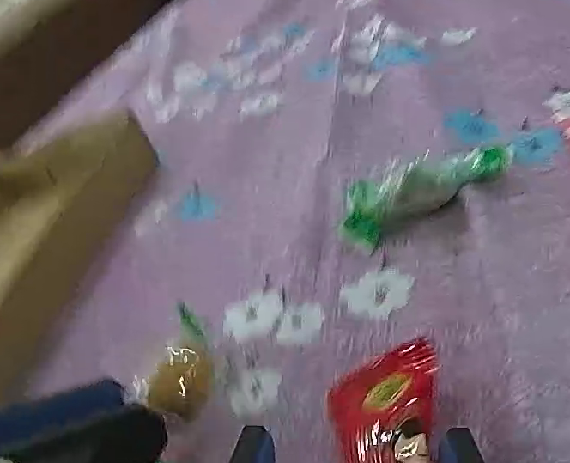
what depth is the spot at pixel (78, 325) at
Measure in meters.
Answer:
0.246 meters
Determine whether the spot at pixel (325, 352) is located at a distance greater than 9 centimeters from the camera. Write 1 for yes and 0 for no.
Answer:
1
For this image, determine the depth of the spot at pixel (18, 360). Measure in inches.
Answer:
9.5 inches
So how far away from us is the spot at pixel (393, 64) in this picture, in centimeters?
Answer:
28.6 centimeters
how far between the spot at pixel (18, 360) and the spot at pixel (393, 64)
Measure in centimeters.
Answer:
25.7 centimeters
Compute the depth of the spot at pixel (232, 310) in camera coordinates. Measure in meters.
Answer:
0.204 meters
